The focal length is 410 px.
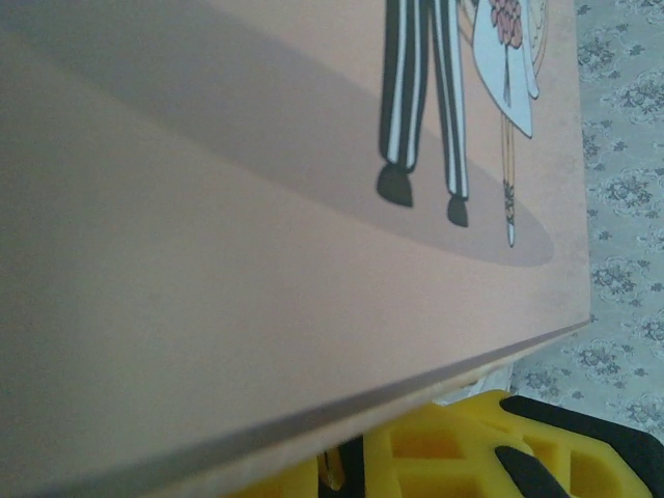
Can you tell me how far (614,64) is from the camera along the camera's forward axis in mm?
488

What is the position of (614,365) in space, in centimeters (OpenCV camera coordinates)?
(36.5, 14.9, 51.6)

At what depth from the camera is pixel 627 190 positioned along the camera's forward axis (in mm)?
493

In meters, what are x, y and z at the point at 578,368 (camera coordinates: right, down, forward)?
(0.334, 0.161, 0.541)

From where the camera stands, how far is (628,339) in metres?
0.506

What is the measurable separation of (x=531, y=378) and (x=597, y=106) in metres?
0.373

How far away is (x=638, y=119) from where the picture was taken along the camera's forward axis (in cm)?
48.0

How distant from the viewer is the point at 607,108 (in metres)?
0.496

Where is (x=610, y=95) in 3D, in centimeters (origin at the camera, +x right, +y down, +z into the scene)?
(34.4, -18.8, 49.4)

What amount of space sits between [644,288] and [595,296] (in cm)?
5.3

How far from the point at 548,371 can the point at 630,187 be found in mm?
264

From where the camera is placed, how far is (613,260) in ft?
1.664

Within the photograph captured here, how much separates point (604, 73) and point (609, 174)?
0.409ft

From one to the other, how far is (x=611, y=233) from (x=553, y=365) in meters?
0.193

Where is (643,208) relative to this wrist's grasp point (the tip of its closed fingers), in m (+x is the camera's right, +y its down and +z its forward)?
(0.376, -0.084, 0.392)

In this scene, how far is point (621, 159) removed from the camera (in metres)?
0.492

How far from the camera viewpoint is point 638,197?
48.7 centimetres

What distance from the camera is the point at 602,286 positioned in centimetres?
51.7

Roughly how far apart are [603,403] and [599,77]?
0.416m
